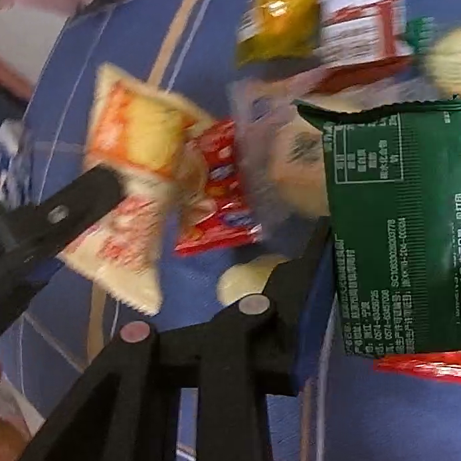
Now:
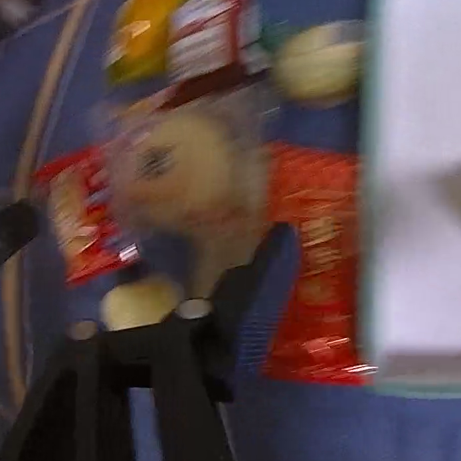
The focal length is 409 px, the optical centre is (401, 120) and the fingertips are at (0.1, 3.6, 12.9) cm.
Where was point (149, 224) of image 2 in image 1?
[287, 207]
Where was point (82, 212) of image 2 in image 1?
[203, 185]
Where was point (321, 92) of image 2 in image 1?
out of view
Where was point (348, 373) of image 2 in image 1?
out of view
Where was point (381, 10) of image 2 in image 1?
out of view
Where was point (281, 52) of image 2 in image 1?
[430, 49]
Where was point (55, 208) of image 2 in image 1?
[175, 177]
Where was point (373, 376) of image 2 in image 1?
out of view
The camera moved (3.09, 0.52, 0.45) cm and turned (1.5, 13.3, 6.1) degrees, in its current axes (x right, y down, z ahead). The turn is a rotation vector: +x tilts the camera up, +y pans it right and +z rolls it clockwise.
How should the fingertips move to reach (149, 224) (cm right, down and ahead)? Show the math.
Same point in image 1: (287, 207)
Lens distortion: too large to triangulate
Depth by eye ≈ 17.1 cm
Right of the camera ≈ -12.6 cm
Down from the camera ≈ 5.2 cm
Offset = (right, down, depth) − fingertips = (-12.6, 5.2, 17.1) − (0.1, 3.6, 12.9) = (-12.7, 1.6, 4.2) cm
Would closing now pinch that exact spot? no
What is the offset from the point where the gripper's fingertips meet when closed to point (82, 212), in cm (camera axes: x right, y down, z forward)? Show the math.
Same point in image 1: (203, 185)
Lens distortion: too large to triangulate
Depth by eye ≈ 19.3 cm
Right of the camera ≈ -19.9 cm
Down from the camera ≈ 5.8 cm
Offset = (right, down, depth) − fingertips = (-19.9, 5.8, 19.3) − (0.1, 3.6, 12.9) = (-20.0, 2.2, 6.4) cm
Would closing now pinch that exact spot? no
